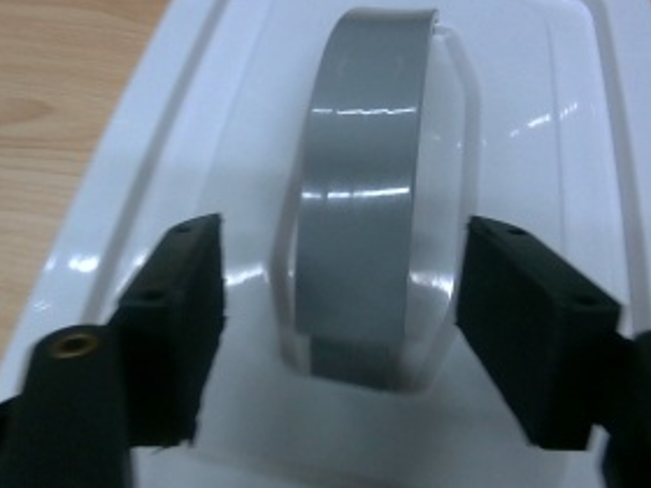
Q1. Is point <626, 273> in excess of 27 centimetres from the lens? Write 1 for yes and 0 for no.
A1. 0

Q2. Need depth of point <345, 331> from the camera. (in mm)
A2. 116 millimetres

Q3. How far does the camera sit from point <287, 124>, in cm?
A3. 16.8 centimetres

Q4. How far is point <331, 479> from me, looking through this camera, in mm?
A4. 120 millimetres

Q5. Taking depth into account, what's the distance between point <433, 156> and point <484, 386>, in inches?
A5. 2.8 inches

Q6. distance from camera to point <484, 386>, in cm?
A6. 13.2 centimetres

